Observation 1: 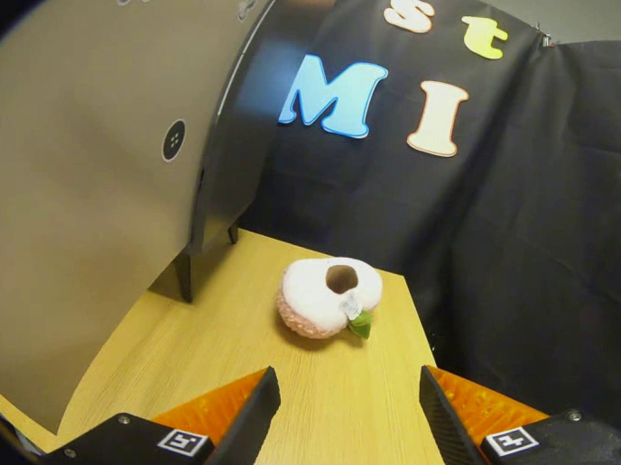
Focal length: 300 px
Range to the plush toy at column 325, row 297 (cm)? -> 41.0cm.
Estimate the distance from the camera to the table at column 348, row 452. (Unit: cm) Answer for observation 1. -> 24.1cm.
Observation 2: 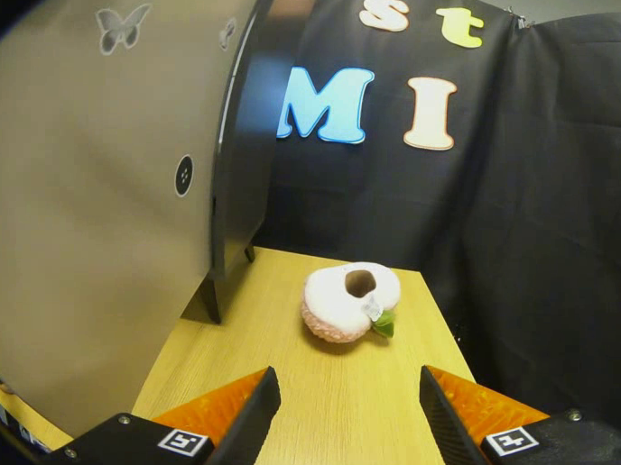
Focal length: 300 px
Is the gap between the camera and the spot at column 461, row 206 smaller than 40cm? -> No.
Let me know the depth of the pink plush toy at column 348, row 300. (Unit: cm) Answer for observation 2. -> 42.7cm.
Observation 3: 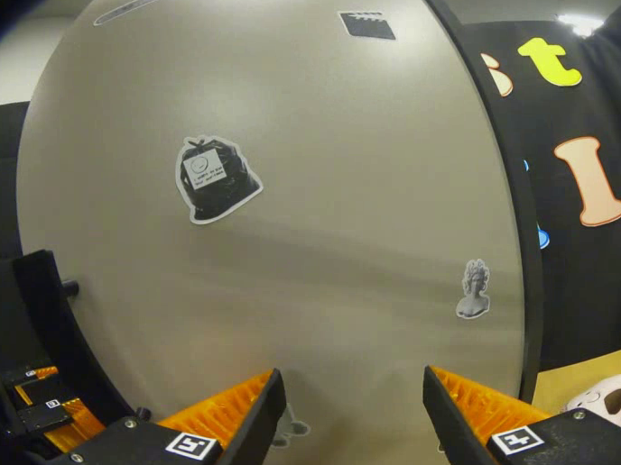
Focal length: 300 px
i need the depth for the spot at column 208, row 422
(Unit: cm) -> 8.6cm.
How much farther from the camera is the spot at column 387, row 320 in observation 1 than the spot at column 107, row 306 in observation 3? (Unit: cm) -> 39.1cm.
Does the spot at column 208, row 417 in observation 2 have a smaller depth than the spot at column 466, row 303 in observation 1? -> Yes.
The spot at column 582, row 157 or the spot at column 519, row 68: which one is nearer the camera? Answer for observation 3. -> The spot at column 582, row 157.
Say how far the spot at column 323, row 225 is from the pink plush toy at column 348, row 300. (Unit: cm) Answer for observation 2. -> 43.0cm.
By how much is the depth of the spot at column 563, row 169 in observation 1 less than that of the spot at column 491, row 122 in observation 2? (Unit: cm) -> 21.5cm.
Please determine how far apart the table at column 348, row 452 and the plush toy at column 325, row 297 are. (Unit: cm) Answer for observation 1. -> 25.0cm.
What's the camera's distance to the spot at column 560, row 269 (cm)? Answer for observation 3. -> 53.4cm.
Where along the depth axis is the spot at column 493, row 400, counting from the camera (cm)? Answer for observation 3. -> 8.3cm.
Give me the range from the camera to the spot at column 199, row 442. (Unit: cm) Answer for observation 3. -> 6.5cm.
